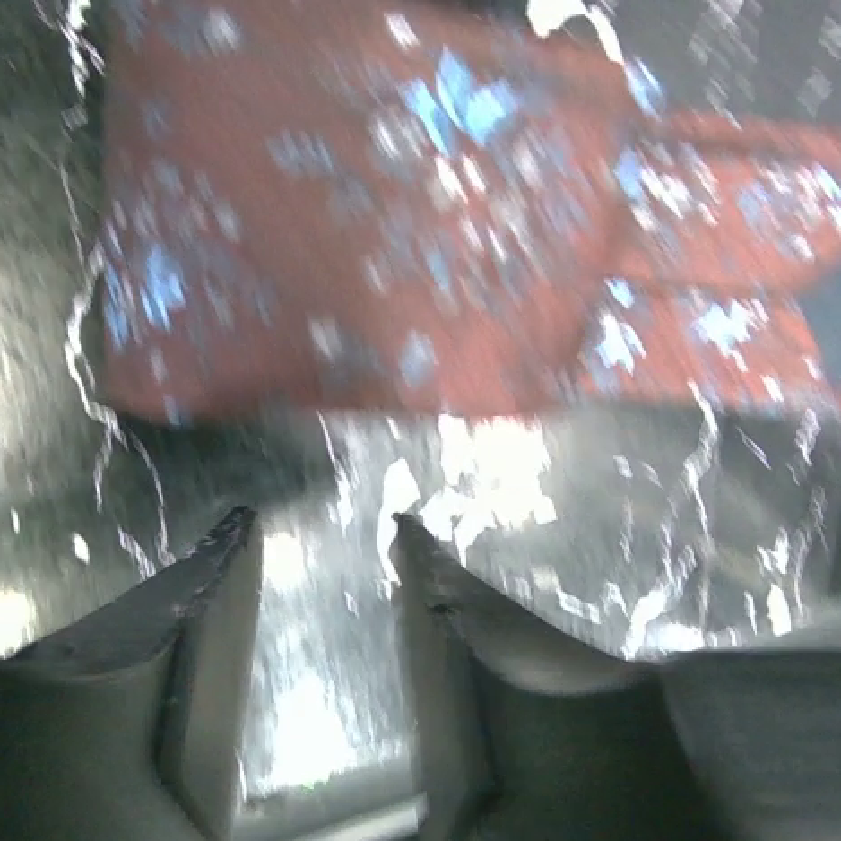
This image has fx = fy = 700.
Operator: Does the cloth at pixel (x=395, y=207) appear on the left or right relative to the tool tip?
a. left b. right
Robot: b.
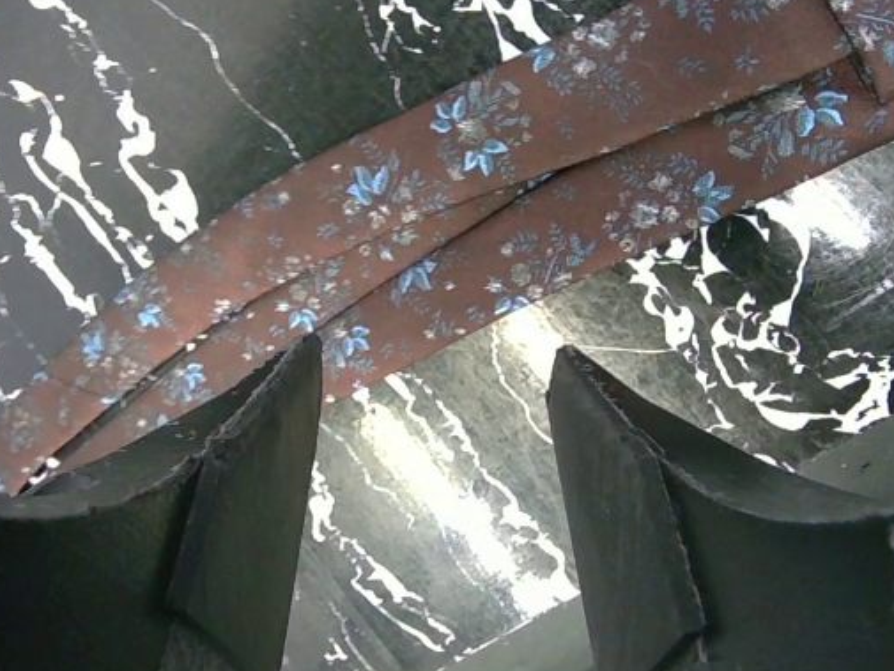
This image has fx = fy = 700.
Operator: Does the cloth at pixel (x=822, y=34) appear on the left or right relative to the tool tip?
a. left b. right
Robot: b.
